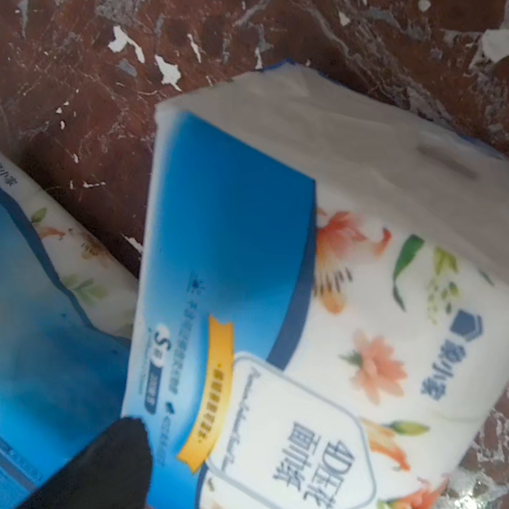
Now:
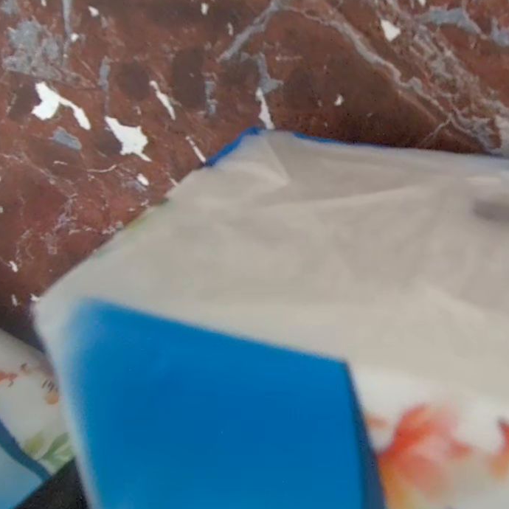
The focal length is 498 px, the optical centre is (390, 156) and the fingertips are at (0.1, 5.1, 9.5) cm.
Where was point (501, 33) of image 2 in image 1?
[413, 30]
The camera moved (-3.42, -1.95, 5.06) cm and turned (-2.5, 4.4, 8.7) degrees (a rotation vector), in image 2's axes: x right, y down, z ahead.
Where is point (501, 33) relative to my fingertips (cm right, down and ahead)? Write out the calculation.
Same point in image 1: (413, 30)
Lens distortion: small
With the camera's turn undone = (413, 30) rotated by (2.5, -4.4, -8.7) degrees = (354, 7)
Disparity in x = 354 − 501 = -147 px
Pixels from centre = 354 − 390 = -36 px
Depth = (focal length × move right − pixels from centre × move ahead) / disparity = (498 × (-3.42) − (-36) × 5.06) / (-147) = (-1703.16 − (-182.16)) / (-147) = -1521 / (-147) = 10.3 cm
Right of the camera = (x − centre x) × depth / focal length = (501 − 390) × 10.3 / 498 = 2.3 cm
Down from the camera = (y − centre y) × depth / focal length = (33 − 156) × 10.3 / 498 = -2.5 cm
Offset = (right, down, depth) − fingertips = (2.3, -2.5, 10.3) − (0.1, 5.1, 9.5) = (2.2, -7.6, 0.8) cm
Between the fingers? no
